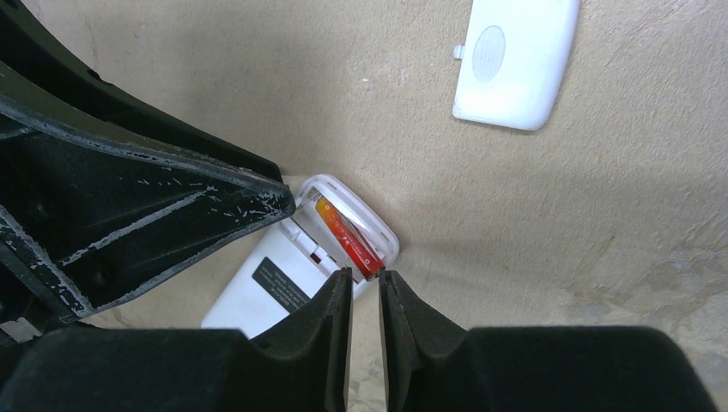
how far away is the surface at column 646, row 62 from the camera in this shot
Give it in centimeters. 12.3 cm
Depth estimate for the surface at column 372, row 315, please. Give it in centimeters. 19.3 cm
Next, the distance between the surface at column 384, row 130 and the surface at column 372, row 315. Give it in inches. 3.7 in
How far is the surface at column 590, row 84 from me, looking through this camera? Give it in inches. 5.1 in
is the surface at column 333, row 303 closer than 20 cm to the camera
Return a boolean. true
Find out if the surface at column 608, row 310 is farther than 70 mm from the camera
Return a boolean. true
